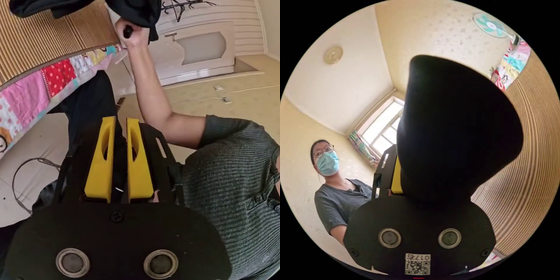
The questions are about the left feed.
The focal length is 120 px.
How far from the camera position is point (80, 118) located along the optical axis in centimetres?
53.7

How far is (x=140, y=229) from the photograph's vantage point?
0.159 feet

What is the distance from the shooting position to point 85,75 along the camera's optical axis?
1.573ft

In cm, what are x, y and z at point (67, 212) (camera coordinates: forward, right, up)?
(4.7, -3.3, -3.7)

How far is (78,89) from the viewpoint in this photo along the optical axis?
517mm

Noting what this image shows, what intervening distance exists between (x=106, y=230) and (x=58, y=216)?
0.080 feet

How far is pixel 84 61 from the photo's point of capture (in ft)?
1.433

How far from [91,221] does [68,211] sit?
12 millimetres

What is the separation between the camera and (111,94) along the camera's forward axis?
0.632 meters

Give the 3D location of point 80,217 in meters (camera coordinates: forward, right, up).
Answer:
(0.048, -0.026, -0.038)

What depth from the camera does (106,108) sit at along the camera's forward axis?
0.606 meters

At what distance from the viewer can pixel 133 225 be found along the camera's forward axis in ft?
0.163

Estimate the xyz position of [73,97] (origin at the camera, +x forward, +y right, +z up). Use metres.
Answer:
(0.515, -0.321, 0.203)

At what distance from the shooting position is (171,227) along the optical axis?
5.0cm
